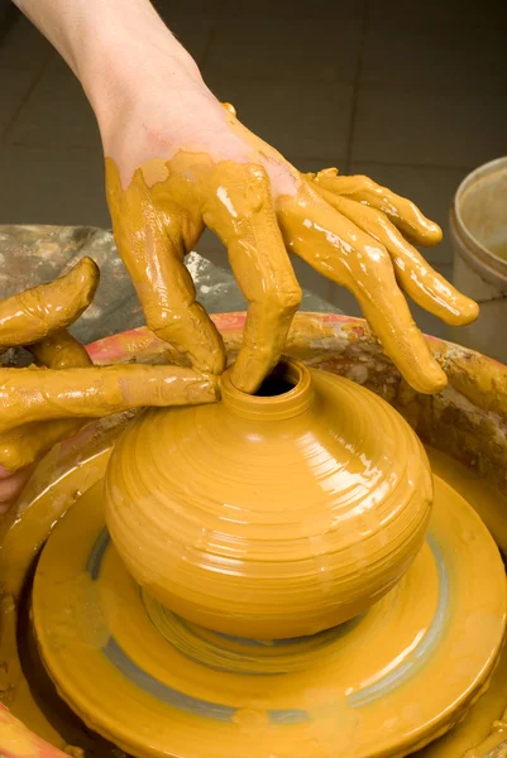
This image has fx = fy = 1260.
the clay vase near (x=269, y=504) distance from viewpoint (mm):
550
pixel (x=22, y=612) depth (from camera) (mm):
658
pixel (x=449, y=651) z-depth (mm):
594
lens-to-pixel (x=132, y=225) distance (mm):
584
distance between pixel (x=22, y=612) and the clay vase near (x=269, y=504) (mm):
181
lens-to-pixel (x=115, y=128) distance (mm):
614
